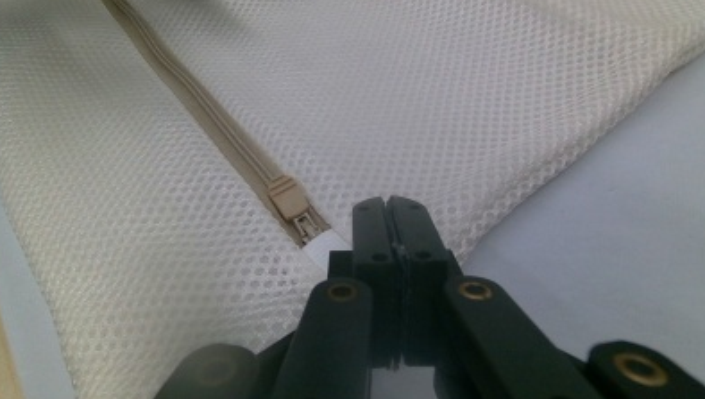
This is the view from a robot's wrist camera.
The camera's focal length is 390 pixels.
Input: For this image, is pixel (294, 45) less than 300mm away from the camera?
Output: yep
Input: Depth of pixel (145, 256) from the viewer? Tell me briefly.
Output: 105mm or so.
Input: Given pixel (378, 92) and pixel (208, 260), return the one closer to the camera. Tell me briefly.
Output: Pixel (208, 260) is nearer.
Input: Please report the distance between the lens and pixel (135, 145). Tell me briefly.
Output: Pixel (135, 145) sits about 151mm away.
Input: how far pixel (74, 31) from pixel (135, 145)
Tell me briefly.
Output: That's roughly 103mm.
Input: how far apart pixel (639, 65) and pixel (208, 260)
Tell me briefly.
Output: That's roughly 188mm.
